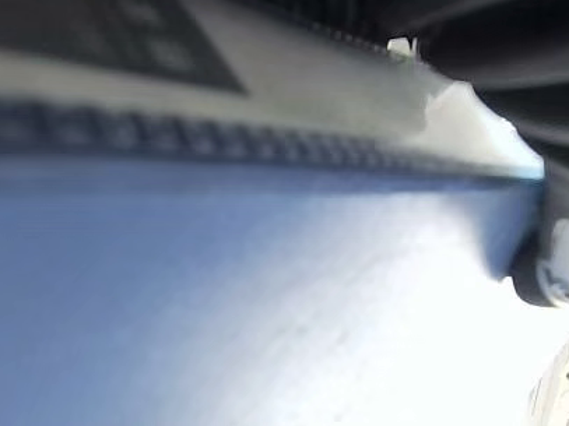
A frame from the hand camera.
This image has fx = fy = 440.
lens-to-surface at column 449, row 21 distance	2.6 inches
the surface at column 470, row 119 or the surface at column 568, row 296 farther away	the surface at column 568, row 296
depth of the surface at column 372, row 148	2.5 inches
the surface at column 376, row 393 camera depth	3.7 inches
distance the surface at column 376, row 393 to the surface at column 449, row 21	2.9 inches
